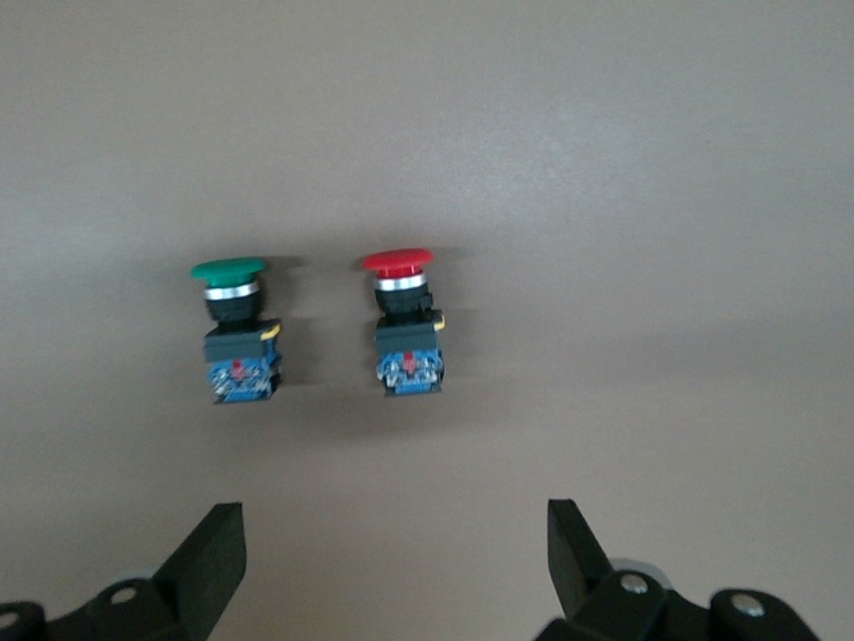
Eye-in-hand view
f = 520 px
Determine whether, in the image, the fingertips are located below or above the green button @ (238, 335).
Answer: below
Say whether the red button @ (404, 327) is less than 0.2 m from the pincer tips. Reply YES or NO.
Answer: YES
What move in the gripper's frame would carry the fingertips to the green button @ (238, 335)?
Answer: left by 0.096 m, then up by 0.037 m, then forward by 0.132 m
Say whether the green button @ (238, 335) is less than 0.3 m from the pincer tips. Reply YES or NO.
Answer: YES
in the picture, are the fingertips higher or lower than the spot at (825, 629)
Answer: higher
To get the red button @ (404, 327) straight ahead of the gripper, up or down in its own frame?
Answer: up
